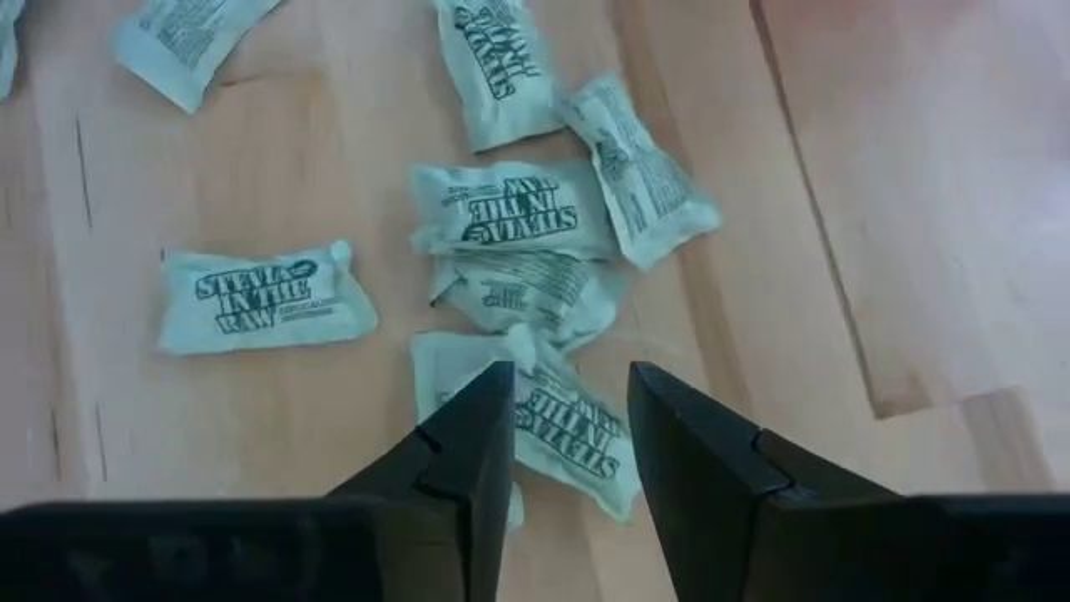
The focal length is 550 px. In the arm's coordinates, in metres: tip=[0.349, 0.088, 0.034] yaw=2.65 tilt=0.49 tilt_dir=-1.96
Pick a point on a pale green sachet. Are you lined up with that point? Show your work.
Pale green sachet: pixel (251, 303)
Spot straight below the gripper: (578, 386)
Gap right in the image ≈ -0.089 m
Gap up in the image ≈ 0.022 m
Image right, in the arm's axes = (cos(yaw), sin(yaw)) = (cos(2.65), sin(2.65)) = (-0.882, 0.472)
Image up, in the arm's axes = (-sin(yaw), cos(yaw)) = (-0.472, -0.882)
Move = gap right × image right + gap up × image up = -0.089 × (-0.882, 0.472) + 0.022 × (-0.472, -0.882) = (0.068, -0.061) m
Target = tip + move = (0.349, 0.088) + (0.068, -0.061) = (0.417, 0.027) m
Distance to move = √(0.068² + (-0.061)²) = 0.091 m
Lined up (within 0.02 m)? 0.091 ≥ 0.02, so no
